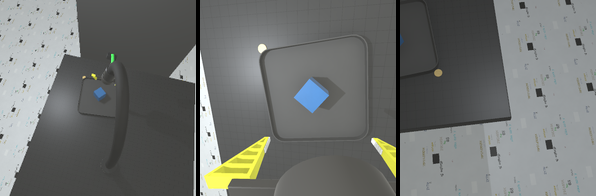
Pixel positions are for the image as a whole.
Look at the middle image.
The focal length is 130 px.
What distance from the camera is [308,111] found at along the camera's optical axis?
1.094 ft

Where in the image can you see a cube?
(312, 94)

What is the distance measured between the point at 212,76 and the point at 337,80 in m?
0.34

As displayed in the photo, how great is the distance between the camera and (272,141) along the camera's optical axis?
15.01 inches

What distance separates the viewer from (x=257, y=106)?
0.36 metres

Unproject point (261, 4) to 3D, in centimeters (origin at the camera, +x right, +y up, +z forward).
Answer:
(-8.3, 21.6, 29.7)

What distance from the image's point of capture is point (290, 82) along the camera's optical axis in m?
0.33

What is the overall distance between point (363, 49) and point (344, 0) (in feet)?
0.35

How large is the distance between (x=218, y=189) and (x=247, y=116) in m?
1.72

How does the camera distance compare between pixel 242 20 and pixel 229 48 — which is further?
pixel 229 48

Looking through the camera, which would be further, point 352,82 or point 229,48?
point 229,48

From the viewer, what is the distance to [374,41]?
0.27 metres

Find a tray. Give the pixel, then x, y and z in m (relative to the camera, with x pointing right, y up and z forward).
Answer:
(331, 72), at (0.080, 0.060, 0.299)

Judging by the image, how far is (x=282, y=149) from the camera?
38.2 centimetres

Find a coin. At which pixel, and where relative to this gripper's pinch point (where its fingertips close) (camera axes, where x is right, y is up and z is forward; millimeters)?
(261, 47), offset (-111, 165, 195)

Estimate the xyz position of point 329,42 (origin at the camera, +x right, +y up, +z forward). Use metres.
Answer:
(0.073, 0.124, 0.285)

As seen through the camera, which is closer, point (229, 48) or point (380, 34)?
point (380, 34)

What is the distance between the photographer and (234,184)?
0.258 feet

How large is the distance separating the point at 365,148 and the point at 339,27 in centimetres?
30.8

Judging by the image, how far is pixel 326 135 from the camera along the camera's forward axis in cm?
34.0
